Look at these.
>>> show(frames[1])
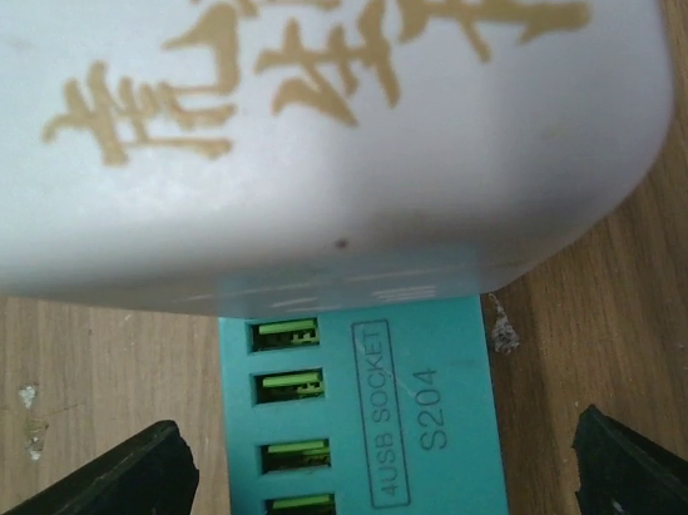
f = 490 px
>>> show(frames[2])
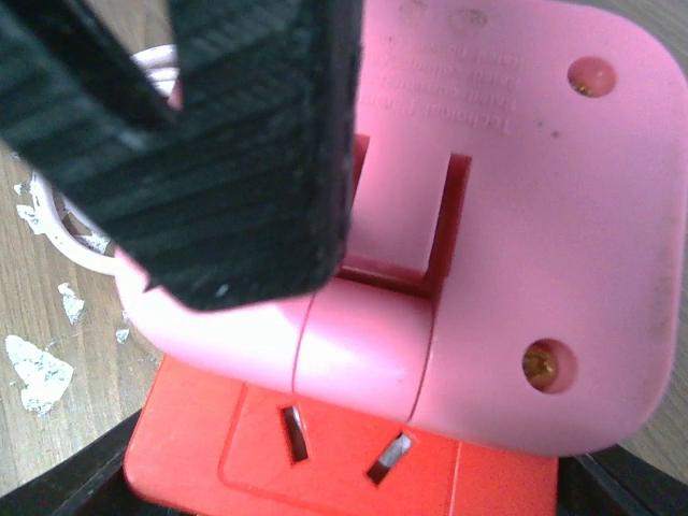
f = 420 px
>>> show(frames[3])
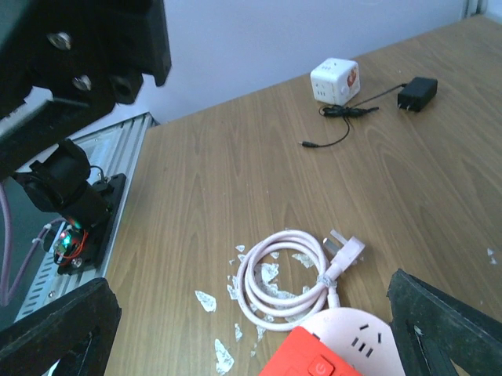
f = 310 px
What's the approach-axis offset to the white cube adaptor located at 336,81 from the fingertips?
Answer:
429 mm
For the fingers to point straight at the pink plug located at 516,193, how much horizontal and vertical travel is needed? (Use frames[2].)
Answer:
19 mm right, 57 mm up
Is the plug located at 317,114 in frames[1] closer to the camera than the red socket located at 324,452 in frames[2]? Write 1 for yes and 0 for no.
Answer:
1
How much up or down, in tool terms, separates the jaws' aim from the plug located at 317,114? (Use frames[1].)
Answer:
67 mm up
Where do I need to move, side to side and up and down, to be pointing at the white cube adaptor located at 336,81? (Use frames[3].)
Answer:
131 mm right, 13 mm up
